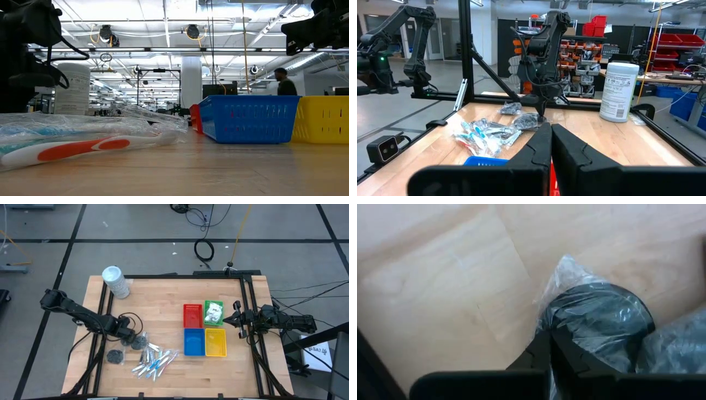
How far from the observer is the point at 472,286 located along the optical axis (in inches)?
4.24

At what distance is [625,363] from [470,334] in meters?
0.099

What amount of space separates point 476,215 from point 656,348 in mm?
131

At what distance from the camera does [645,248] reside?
10.2 cm

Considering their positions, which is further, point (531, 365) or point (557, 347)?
point (557, 347)

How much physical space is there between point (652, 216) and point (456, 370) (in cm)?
15.3

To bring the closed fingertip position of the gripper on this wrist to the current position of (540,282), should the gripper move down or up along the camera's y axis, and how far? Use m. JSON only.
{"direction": "up", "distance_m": 0.032}

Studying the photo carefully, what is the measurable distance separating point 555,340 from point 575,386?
0.093 ft

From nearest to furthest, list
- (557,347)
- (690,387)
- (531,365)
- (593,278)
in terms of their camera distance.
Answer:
(690,387)
(531,365)
(557,347)
(593,278)

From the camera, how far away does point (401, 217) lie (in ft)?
0.328

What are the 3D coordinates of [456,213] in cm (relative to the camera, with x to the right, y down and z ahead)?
(-4.3, -5.1, 9.9)

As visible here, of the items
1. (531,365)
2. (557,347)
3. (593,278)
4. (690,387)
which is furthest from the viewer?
(593,278)

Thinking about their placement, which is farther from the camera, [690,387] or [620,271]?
[620,271]

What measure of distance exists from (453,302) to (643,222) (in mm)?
121

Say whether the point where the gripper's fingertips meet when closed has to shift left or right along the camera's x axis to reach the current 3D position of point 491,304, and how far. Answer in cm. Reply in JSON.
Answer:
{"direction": "left", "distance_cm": 3.6}

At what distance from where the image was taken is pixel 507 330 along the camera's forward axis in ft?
0.370

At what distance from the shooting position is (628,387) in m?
0.036

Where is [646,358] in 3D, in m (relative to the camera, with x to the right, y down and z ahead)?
(0.068, 0.033, 0.105)

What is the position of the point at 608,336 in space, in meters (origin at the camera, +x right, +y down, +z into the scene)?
(0.045, 0.020, 0.106)

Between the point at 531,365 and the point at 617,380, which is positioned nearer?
the point at 617,380

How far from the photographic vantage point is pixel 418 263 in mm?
105

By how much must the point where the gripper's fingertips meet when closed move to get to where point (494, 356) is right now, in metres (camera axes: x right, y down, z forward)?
(-0.035, 0.016, 0.007)

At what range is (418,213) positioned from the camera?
0.100 meters

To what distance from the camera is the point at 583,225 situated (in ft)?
0.327

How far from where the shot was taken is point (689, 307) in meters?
0.108

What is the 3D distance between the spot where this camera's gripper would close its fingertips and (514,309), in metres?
0.026

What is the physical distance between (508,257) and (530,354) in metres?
0.059
